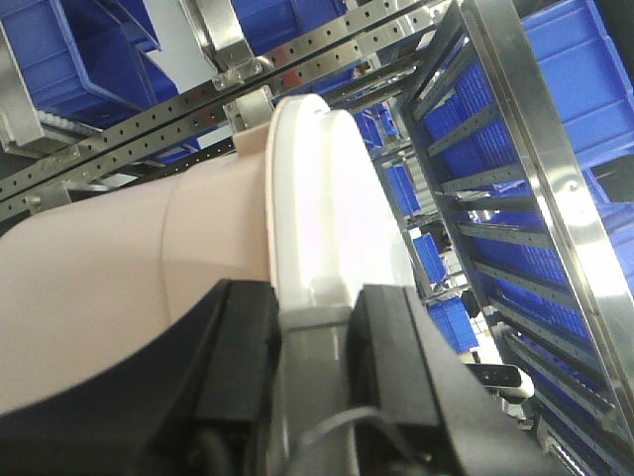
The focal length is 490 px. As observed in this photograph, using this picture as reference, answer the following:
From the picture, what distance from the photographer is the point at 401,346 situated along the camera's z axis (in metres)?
0.087

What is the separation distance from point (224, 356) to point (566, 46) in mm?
1105

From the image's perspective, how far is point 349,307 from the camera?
0.110m

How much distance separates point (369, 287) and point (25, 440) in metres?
0.068

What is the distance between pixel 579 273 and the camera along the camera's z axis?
2.978 ft

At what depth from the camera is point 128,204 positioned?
15.9 cm

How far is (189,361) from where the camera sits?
0.256 feet

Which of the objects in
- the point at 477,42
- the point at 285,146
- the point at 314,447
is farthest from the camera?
the point at 477,42

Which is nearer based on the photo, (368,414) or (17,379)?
(368,414)

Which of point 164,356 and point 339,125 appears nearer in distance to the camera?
point 164,356

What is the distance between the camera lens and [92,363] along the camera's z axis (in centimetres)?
14.7

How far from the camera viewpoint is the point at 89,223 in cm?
16.0

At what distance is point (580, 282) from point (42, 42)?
4.066ft

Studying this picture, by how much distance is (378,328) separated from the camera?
0.301ft

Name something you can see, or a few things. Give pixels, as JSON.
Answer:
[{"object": "thin pale cable", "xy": [336, 420]}]

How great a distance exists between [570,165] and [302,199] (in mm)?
874

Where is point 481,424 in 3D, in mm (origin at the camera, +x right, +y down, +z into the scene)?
(25, 29, 69)

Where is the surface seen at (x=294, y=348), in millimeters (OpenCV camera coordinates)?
(-2, 28, 103)
